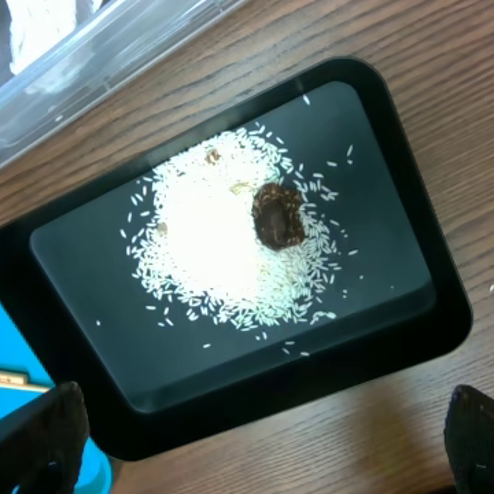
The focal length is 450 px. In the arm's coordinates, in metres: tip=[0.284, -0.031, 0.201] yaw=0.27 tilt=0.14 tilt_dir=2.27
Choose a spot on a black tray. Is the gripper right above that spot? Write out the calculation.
Black tray: pixel (174, 391)
Where the gripper would land: (283, 210)
Gap right in the image ≈ -0.081 m
Gap up in the image ≈ -0.151 m
Image right, in the arm's axes = (cos(yaw), sin(yaw)) = (cos(0.27), sin(0.27)) = (0.964, 0.267)
Image up, in the arm's axes = (-sin(yaw), cos(yaw)) = (-0.267, 0.964)
Move = gap right * image right + gap up * image up = -0.081 * (0.964, 0.267) + (-0.151) * (-0.267, 0.964) = (-0.038, -0.167) m
Target = tip + move = (0.284, -0.031) + (-0.038, -0.167) = (0.246, -0.198) m
Distance to move = sqrt((-0.038)^2 + (-0.167)^2) = 0.171 m
Lined up (within 0.02 m)? 0.171 >= 0.02, so no
